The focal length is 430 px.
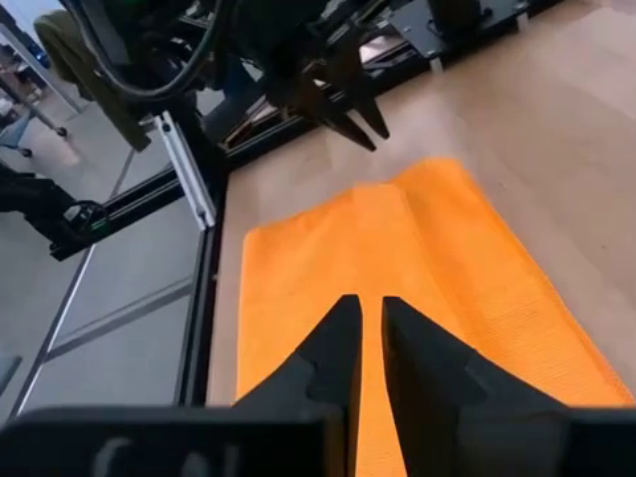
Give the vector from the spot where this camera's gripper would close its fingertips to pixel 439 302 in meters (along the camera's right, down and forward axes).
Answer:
(0.066, 0.024, 0.177)

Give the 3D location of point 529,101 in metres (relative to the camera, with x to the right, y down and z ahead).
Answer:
(0.197, -0.128, 0.393)

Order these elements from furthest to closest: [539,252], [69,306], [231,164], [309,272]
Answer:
[69,306]
[231,164]
[309,272]
[539,252]

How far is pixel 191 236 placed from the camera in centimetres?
55.8

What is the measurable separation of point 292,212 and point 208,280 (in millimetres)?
108

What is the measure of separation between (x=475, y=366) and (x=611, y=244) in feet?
0.813

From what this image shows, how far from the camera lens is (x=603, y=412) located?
0.034 m

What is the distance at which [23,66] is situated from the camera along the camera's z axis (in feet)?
14.725

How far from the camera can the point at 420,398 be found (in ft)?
0.254

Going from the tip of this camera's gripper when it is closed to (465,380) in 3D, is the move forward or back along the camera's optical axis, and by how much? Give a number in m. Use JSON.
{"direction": "back", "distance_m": 0.046}

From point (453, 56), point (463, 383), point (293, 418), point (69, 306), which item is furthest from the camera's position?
point (69, 306)

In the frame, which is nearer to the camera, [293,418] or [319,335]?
[293,418]

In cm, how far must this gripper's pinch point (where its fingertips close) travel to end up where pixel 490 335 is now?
17.4

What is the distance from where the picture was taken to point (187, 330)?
0.397 metres

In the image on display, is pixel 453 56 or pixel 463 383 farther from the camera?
pixel 453 56

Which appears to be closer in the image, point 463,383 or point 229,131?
point 463,383

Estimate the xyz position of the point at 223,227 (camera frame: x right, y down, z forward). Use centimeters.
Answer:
(-10.8, -1.3, 50.4)

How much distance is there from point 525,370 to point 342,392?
0.688 ft

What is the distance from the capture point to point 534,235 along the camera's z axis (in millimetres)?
290

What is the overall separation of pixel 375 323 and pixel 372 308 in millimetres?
15

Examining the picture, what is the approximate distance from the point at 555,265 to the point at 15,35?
18.345 ft

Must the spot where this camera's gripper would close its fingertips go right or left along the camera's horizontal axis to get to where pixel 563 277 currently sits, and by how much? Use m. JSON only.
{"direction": "right", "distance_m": 0.136}

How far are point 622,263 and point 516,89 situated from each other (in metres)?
0.233

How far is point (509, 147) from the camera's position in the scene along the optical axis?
1.190 ft

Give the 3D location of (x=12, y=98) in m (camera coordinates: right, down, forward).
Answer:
(-3.072, -1.409, 4.452)

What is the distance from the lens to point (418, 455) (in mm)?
80

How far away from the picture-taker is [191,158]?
52.1 centimetres
